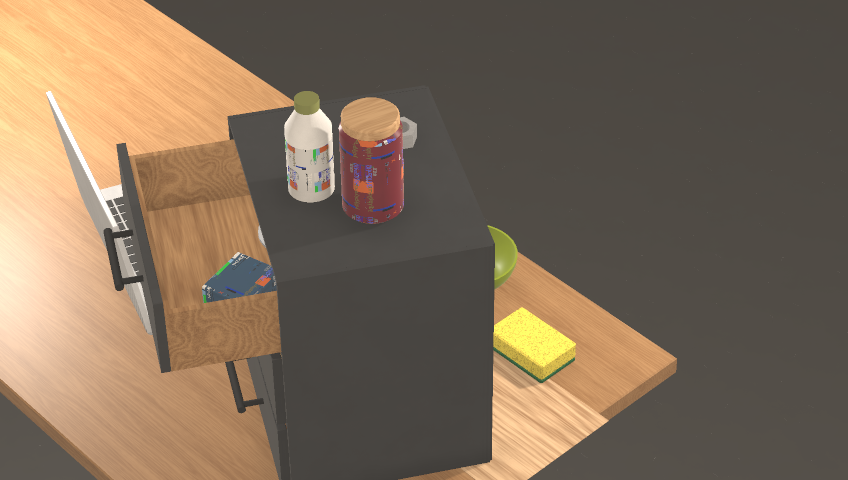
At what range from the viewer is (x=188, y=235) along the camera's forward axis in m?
2.715

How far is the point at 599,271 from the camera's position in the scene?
4316 mm

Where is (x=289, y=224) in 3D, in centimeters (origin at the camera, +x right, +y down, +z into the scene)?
(-16.1, -1.9, 254.7)

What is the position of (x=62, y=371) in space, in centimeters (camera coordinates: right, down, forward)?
(-49.1, 17.8, 288.9)

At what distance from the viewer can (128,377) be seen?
113.35 inches

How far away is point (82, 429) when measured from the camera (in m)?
2.805

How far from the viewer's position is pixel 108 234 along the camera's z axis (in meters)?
2.626

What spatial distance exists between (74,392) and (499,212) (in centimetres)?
174.1

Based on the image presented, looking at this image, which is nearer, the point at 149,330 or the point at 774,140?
the point at 149,330

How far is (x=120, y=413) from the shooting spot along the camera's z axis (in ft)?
9.275

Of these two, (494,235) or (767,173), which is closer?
(494,235)

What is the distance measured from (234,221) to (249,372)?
252 millimetres

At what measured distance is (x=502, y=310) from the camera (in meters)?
2.974

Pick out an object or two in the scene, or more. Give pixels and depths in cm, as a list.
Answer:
- bottle (309, 150): 252.6 cm
- jar (371, 160): 247.5 cm

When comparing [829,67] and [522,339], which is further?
[829,67]

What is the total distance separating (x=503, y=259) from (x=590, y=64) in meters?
1.900

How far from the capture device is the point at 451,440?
2708mm

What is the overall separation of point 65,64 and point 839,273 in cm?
170.1
